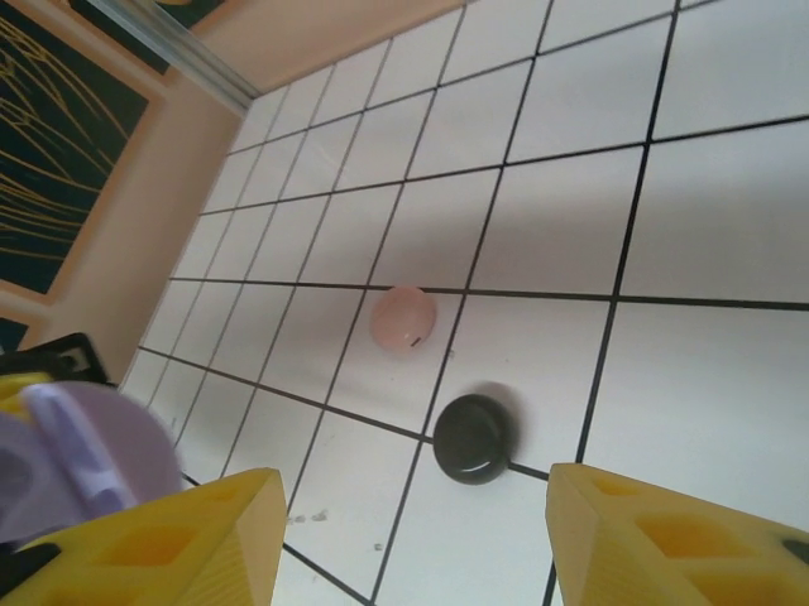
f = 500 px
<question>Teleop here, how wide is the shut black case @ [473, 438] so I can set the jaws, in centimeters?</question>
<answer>4.7 cm</answer>
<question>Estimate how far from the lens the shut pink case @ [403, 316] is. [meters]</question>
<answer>0.337 m</answer>
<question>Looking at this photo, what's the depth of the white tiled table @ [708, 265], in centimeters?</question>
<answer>24.4 cm</answer>
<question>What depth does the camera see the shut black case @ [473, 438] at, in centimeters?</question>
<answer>26.8 cm</answer>
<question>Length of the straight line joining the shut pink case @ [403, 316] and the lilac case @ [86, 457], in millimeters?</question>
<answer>249 mm</answer>
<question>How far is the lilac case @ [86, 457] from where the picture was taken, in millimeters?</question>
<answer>98 mm</answer>
